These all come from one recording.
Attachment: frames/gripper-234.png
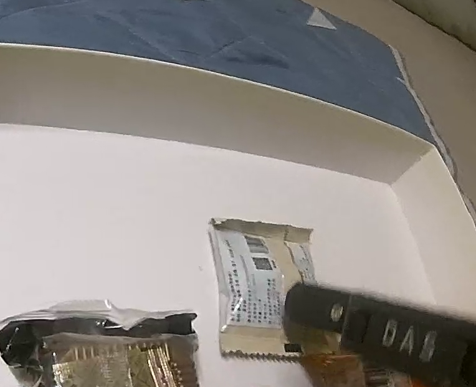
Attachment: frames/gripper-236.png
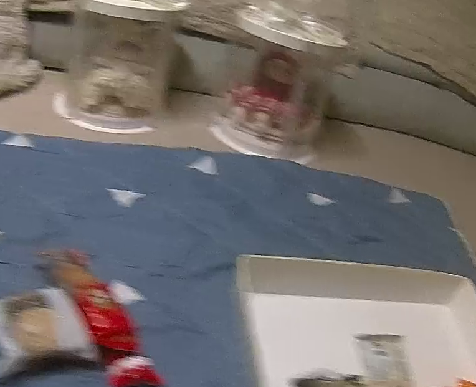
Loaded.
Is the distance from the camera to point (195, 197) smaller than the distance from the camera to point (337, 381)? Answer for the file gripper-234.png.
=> nope
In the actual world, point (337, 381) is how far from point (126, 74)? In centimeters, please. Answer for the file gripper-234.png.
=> about 18.0 centimetres
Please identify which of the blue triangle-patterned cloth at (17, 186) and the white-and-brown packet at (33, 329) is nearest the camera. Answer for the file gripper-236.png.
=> the white-and-brown packet
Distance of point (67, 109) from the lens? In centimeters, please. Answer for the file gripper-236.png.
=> about 73.2 centimetres
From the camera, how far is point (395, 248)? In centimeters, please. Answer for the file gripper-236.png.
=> about 63.3 centimetres
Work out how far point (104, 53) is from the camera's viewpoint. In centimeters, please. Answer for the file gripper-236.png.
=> about 69.6 centimetres
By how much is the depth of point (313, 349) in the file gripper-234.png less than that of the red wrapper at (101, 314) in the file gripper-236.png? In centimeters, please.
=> 16.8 centimetres
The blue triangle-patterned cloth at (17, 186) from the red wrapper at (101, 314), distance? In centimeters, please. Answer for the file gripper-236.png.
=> about 22.8 centimetres
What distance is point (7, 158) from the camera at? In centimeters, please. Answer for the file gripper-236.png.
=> about 54.7 centimetres
